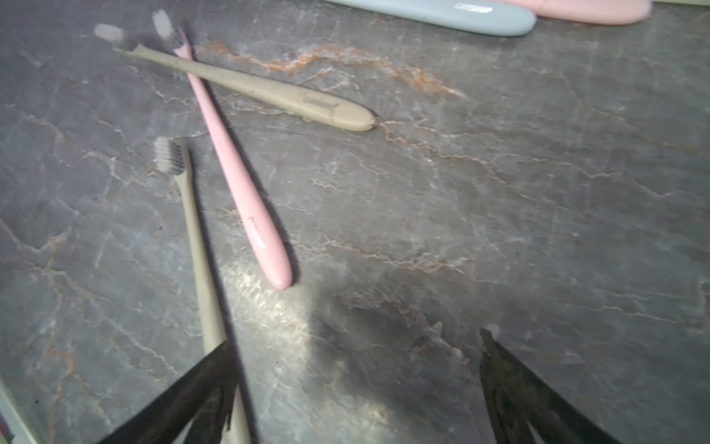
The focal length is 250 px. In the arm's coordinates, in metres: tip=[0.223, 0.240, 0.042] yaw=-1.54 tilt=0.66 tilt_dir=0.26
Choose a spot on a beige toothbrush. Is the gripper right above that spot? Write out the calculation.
Beige toothbrush: at (250, 87)
Where the gripper would land: (368, 334)
Error right in the picture ≈ -0.068 m
Error up in the picture ≈ 0.126 m
Picture right, in the arm's axes = (cos(yaw), sin(yaw)) = (cos(-1.54), sin(-1.54)) = (0.031, -1.000)
Picture up, in the arm's axes = (-sin(yaw), cos(yaw)) = (1.000, 0.031)
Move = error right · picture right + error up · picture up = -0.068 · (0.031, -1.000) + 0.126 · (1.000, 0.031) = (0.124, 0.072) m
Target = tip + move = (0.223, 0.240) + (0.124, 0.072) = (0.347, 0.312) m
Length of the move = √(0.124² + 0.072²) = 0.143 m
Lined up (within 0.02 m)? 0.143 ≥ 0.02, so no
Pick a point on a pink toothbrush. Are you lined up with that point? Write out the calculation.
Pink toothbrush: at (233, 165)
Where the gripper would land: (368, 334)
Error right in the picture ≈ -0.077 m
Error up in the picture ≈ 0.084 m
Picture right, in the arm's axes = (cos(yaw), sin(yaw)) = (cos(-1.54), sin(-1.54)) = (0.031, -1.000)
Picture up, in the arm's axes = (-sin(yaw), cos(yaw)) = (1.000, 0.031)
Move = error right · picture right + error up · picture up = -0.077 · (0.031, -1.000) + 0.084 · (1.000, 0.031) = (0.082, 0.080) m
Target = tip + move = (0.223, 0.240) + (0.082, 0.080) = (0.305, 0.320) m
Length of the move = √(0.082² + 0.080²) = 0.115 m
Lined up (within 0.02 m)? 0.115 ≥ 0.02, so no
